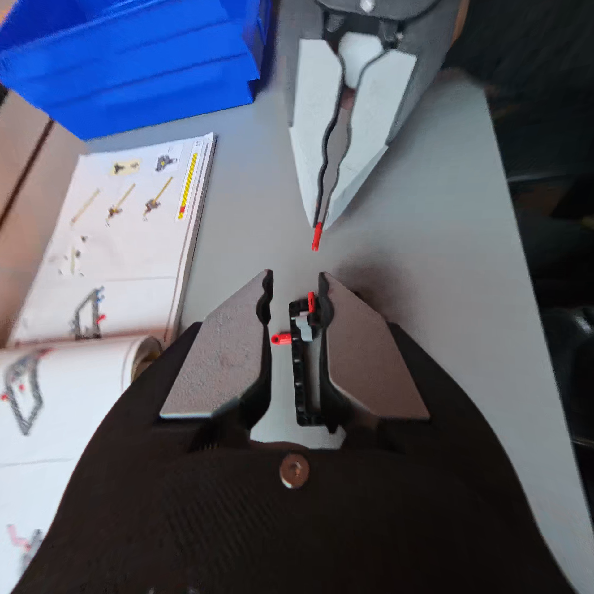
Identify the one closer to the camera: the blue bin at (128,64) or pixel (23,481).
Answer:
pixel (23,481)
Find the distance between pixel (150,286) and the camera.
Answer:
about 23.7 centimetres
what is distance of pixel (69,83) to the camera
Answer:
about 27.8 centimetres
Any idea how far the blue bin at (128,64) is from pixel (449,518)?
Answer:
about 40.5 centimetres
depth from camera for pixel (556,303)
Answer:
about 18.9 centimetres
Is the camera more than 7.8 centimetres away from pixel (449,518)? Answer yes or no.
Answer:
no
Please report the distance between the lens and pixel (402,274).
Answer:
about 19.0 centimetres
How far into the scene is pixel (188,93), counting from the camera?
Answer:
about 28.6 centimetres
